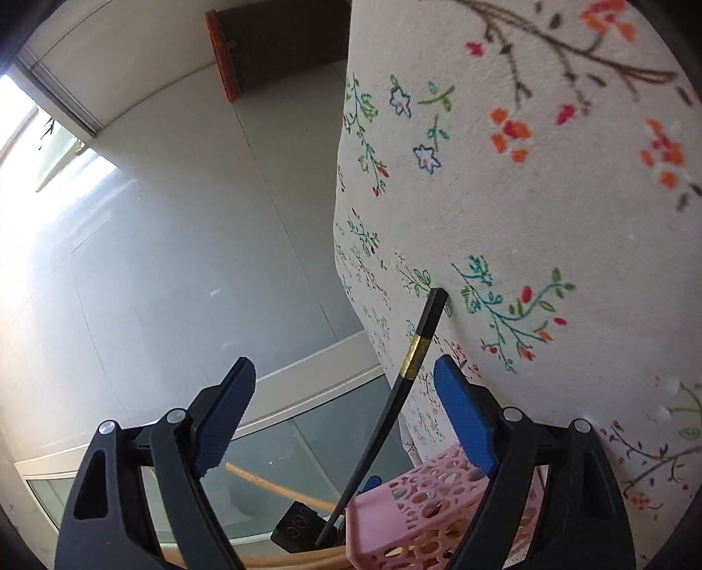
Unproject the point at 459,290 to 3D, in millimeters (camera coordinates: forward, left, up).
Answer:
(94, -41, 0)

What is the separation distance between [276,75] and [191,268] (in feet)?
1.478

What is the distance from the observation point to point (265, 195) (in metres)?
0.521

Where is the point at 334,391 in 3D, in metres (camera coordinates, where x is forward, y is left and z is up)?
(0.409, 0.018, -0.162)

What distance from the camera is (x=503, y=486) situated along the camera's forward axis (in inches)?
1.71

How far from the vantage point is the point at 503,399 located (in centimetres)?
9.8

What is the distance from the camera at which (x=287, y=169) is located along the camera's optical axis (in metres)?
0.529

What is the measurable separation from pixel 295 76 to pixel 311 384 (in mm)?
723

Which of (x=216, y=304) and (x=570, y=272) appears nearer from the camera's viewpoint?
(x=570, y=272)

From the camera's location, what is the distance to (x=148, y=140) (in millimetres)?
470

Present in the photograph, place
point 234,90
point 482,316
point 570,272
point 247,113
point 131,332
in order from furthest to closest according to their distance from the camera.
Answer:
point 247,113
point 131,332
point 234,90
point 482,316
point 570,272

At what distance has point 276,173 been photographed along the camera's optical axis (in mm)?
525

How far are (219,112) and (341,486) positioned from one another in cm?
86.6

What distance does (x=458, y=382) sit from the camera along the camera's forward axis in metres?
0.092

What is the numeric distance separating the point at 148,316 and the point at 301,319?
0.346m

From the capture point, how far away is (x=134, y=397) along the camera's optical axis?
0.450 m

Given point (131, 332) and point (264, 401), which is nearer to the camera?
point (264, 401)
